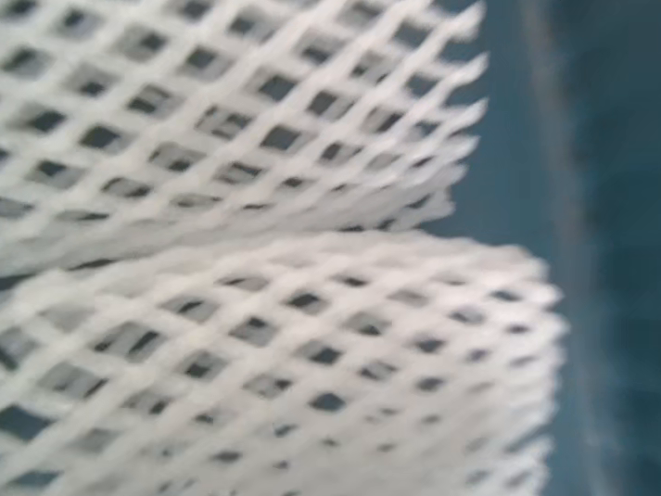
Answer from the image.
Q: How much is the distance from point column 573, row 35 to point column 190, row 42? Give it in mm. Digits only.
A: 92
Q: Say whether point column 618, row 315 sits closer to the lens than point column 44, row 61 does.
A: No.
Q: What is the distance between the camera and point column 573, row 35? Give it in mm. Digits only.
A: 142
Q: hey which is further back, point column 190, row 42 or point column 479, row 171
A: point column 479, row 171
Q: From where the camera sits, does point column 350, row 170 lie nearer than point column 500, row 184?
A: Yes.
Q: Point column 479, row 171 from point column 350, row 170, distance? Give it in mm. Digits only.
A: 36
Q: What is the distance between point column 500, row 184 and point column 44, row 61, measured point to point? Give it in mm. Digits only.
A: 95
